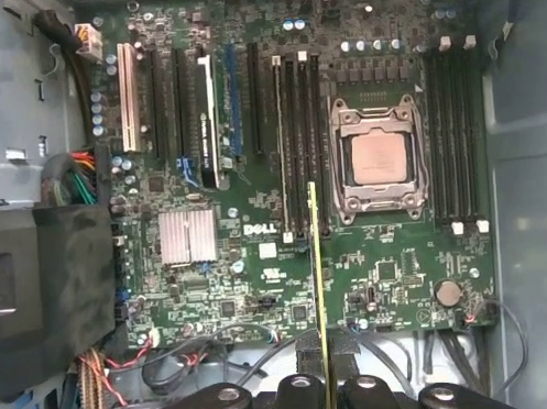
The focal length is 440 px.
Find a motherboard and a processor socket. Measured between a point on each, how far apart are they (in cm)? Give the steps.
Motherboard: pixel (341, 87), depth ≈ 35.8 cm
Processor socket: pixel (379, 169), depth ≈ 35.3 cm
Difference in the image plane ≈ 7.4 cm
Depth difference = 35.8 − 35.3 = 0.5 cm
Distance = √(difference in the image plane² + depth difference²) = √(7.4² + 0.5²) = 7.4 cm
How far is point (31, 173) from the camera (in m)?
0.280
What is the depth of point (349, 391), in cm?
11.1
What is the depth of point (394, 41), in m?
0.351
